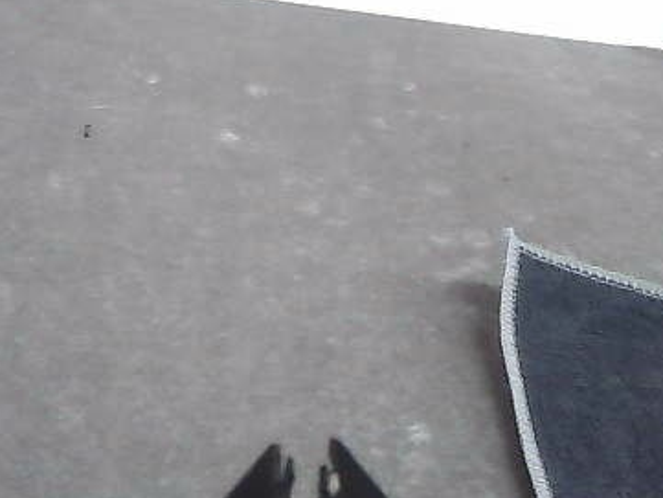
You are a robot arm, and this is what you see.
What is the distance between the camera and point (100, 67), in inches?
Maybe 20.9 in.
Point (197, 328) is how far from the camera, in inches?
Maybe 12.9 in.
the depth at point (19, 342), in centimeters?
Somewhere near 30.1 cm.
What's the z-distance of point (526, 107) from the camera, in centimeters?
Maybe 60.2 cm.
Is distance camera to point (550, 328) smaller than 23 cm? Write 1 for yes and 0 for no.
0
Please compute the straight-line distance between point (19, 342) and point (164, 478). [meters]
Around 0.083 m, point to point.
